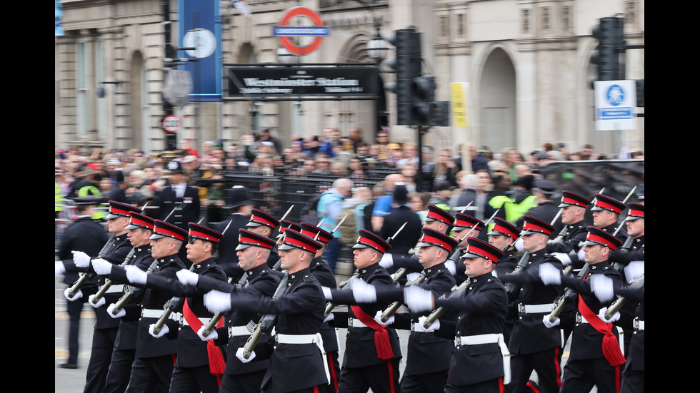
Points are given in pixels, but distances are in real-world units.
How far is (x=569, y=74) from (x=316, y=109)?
13.3 meters

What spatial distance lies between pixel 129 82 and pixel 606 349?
5588 centimetres

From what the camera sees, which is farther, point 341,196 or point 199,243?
point 341,196

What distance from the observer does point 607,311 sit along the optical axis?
15266 millimetres

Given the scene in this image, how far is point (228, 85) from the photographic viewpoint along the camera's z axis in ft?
109

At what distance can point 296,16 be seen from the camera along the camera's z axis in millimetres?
39875

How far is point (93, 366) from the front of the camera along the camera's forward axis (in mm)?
17781

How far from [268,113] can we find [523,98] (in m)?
15.5

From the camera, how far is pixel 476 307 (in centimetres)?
1412

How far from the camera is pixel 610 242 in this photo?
15781mm

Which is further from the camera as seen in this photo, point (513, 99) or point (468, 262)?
point (513, 99)

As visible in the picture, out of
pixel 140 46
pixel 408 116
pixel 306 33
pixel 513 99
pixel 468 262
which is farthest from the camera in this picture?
pixel 140 46

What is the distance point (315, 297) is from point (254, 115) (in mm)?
39293

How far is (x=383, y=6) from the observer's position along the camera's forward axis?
50.0 m

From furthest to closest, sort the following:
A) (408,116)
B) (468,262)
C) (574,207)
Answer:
(408,116), (574,207), (468,262)

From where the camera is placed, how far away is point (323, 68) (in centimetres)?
3180

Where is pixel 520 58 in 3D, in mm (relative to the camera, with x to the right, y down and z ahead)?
(3345, -2707, 42969)

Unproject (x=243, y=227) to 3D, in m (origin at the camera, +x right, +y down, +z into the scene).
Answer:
(-1.03, 0.30, 21.28)

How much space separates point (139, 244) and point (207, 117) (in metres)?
47.3

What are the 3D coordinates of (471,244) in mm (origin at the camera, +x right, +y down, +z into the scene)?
(816, 322, 14742)

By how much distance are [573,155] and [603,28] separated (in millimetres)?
5001

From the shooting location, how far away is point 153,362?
54.0ft

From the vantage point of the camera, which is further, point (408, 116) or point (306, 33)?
point (306, 33)
